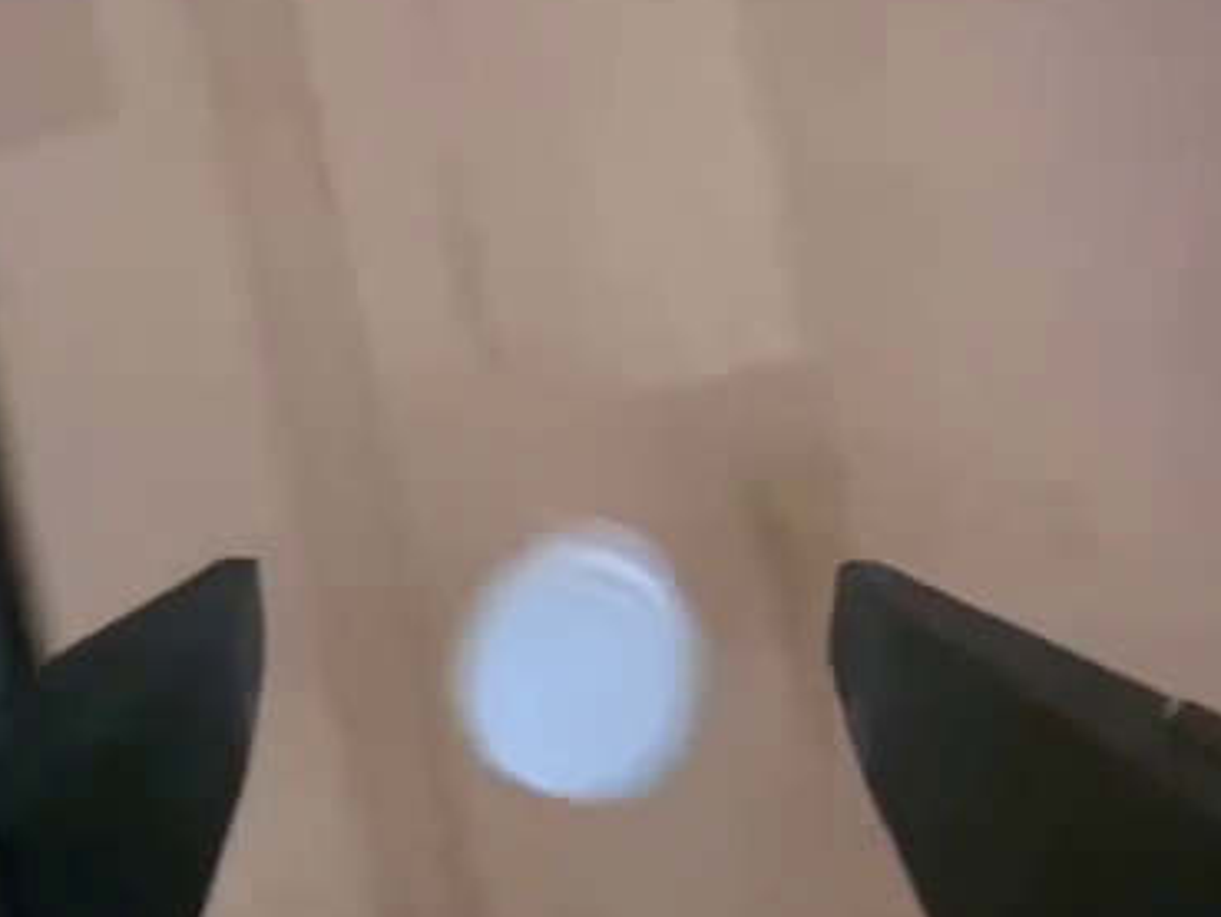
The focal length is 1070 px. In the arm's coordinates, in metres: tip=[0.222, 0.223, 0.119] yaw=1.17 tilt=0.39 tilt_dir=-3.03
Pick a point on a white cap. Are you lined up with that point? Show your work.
White cap: at (570, 660)
Spot straight below the gripper: (627, 500)
Offset right in the picture ≈ -0.007 m
Offset up in the picture ≈ -0.022 m
Picture right, in the arm's axes = (cos(yaw), sin(yaw)) = (cos(1.17), sin(1.17)) = (0.390, 0.921)
Picture up, in the arm's axes = (-sin(yaw), cos(yaw)) = (-0.921, 0.390)
Move = offset right * picture right + offset up * picture up = -0.007 * (0.390, 0.921) + (-0.022) * (-0.921, 0.390) = (0.018, -0.015) m
New position = tip + move = (0.222, 0.223) + (0.018, -0.015) = (0.240, 0.208) m
Length of the move = sqrt(0.018^2 + (-0.015)^2) = 0.023 m
Lined up (within 0.02 m)? 0.023 >= 0.02, so no
